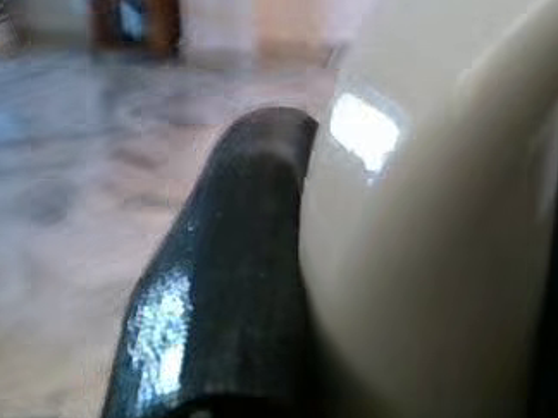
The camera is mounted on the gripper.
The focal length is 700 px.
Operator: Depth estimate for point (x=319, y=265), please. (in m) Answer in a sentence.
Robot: The camera is 0.061 m from point (x=319, y=265).
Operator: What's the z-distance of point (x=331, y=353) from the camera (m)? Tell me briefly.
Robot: Looks like 0.062 m.
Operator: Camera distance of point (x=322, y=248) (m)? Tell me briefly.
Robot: Maybe 0.061 m.
